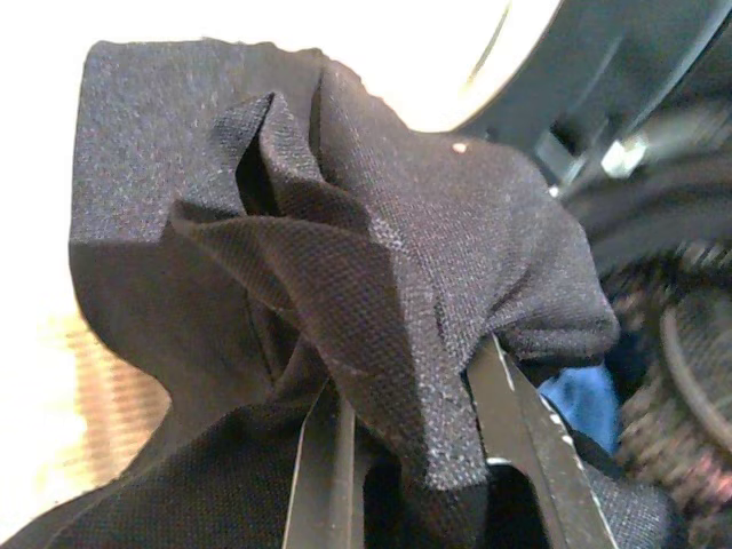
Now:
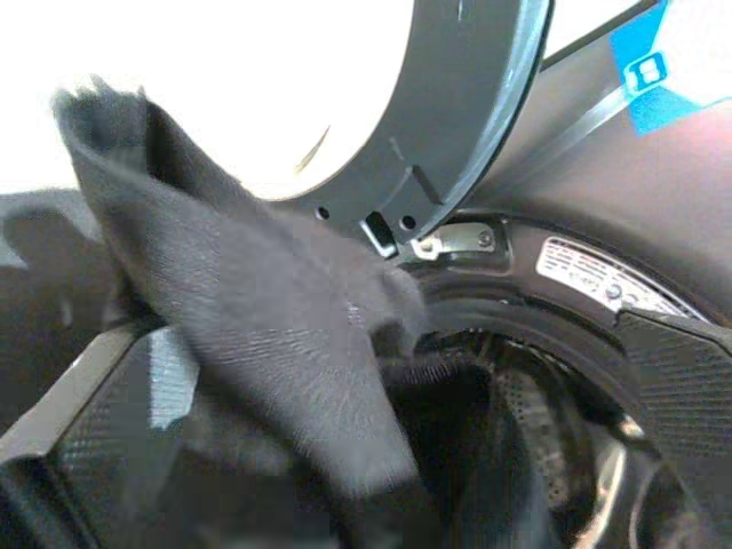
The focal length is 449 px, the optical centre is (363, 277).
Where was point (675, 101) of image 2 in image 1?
out of view
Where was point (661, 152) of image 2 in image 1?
out of view
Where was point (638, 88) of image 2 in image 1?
out of view
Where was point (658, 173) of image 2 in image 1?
out of view
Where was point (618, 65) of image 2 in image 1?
out of view
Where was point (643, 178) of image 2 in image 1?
out of view
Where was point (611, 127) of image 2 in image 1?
out of view
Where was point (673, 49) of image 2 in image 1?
out of view
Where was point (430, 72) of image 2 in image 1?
out of view
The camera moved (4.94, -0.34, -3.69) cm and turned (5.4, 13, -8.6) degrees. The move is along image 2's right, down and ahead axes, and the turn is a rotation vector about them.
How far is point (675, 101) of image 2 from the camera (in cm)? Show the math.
Same point in image 1: out of view, so can't triangulate
Depth ≈ 20.2 cm
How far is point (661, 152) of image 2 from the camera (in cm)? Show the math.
Same point in image 1: out of view, so can't triangulate
Depth ≈ 20.6 cm
